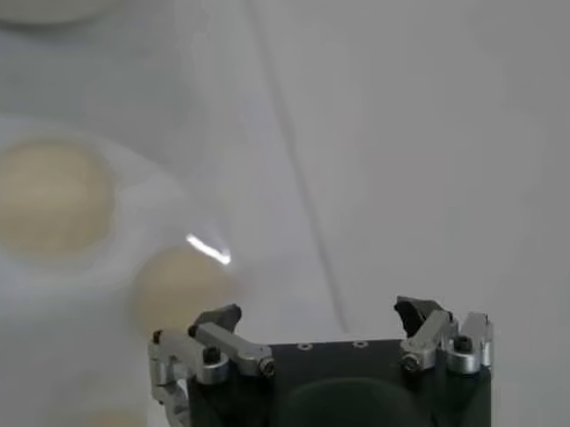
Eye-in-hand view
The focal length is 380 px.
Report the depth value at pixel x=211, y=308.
approx. 366 mm

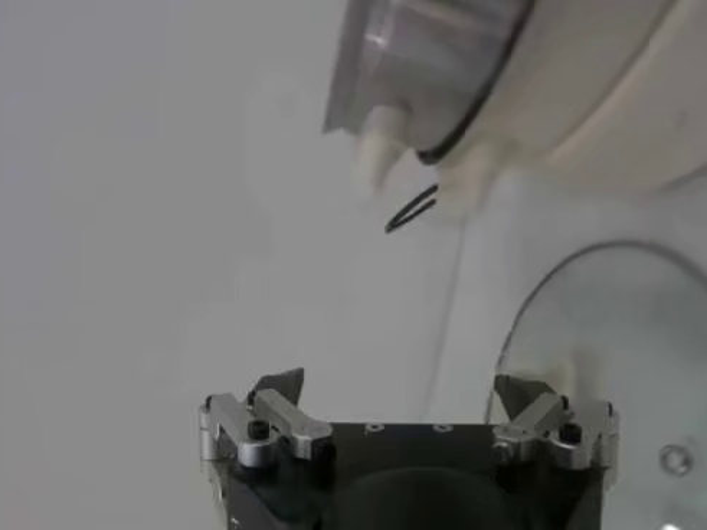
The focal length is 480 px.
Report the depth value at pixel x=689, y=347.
approx. 241 mm

